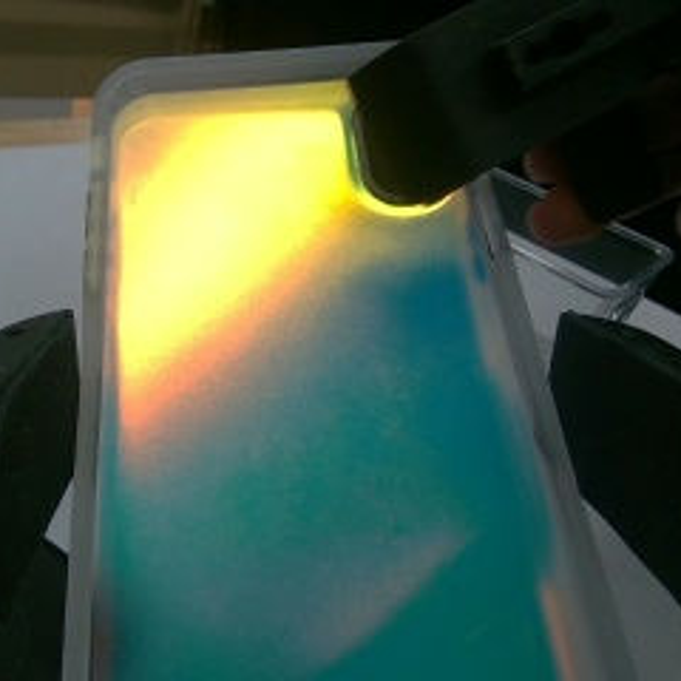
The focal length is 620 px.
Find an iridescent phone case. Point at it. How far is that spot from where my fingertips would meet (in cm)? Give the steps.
Where the fingertips would meet: pixel (304, 351), depth: about 11.2 cm
Iridescent phone case: pixel (330, 532), depth: about 8.6 cm
Ahead = object depth - fingertip depth = 8.6 - 11.2 = -2.6 cm
Right of the fingertips: about 0.1 cm
Down from the fingertips: about 2.5 cm
Distance = sqrt(ahead^2 + right^2 + down^2) = sqrt((-2.6)^2 + 0.1^2 + 2.5^2) = 3.6 cm
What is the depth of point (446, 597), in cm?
8.2
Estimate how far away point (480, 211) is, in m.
0.100
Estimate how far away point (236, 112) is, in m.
0.110
